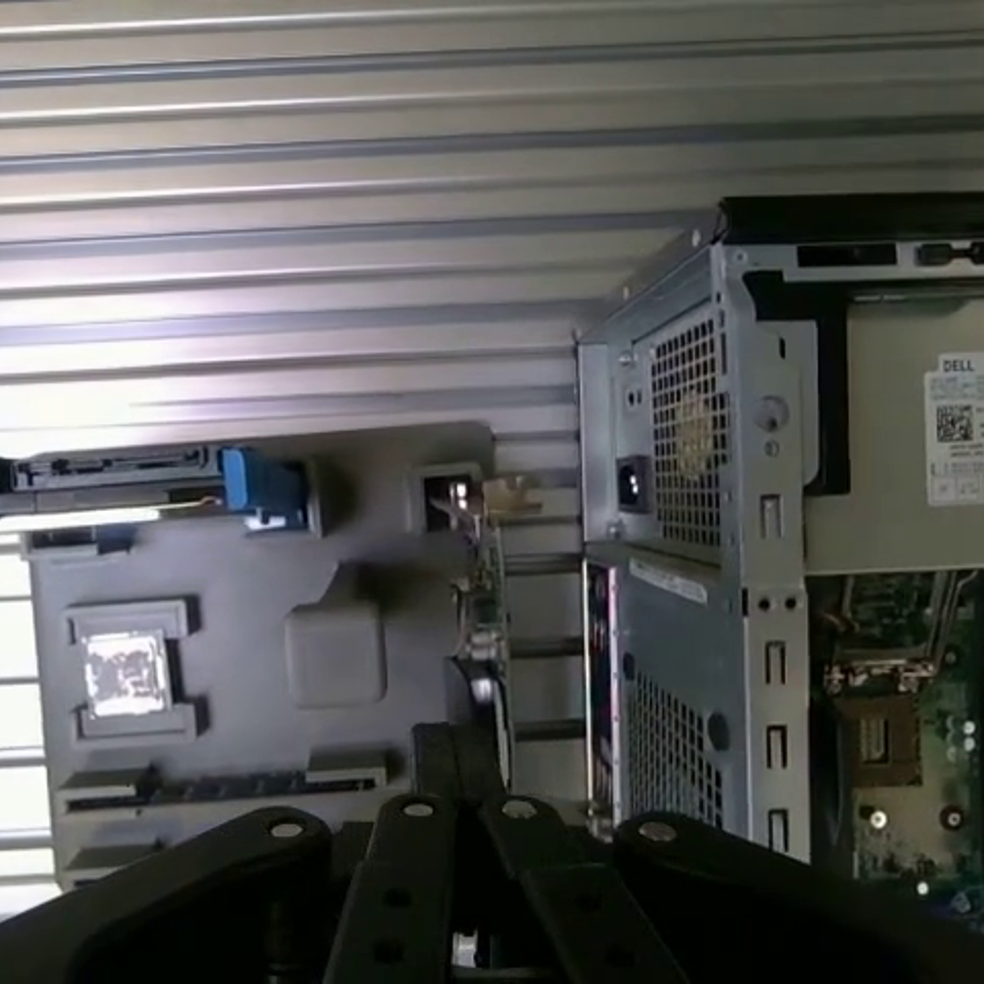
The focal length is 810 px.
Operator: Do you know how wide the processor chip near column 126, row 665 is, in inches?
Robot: About 1.4 inches
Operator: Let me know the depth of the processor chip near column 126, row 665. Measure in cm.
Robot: About 36.2 centimeters
